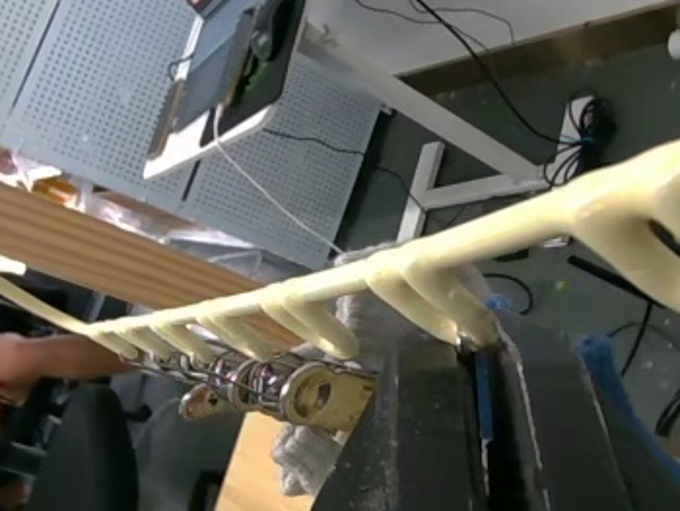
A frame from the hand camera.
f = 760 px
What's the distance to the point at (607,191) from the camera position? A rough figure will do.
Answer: About 65 millimetres
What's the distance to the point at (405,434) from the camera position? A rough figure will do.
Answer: About 70 millimetres
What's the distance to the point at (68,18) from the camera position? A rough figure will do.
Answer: About 1742 millimetres
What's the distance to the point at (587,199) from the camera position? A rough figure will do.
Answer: About 67 millimetres
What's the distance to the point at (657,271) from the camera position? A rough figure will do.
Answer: About 71 millimetres
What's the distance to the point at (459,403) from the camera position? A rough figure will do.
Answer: About 74 millimetres
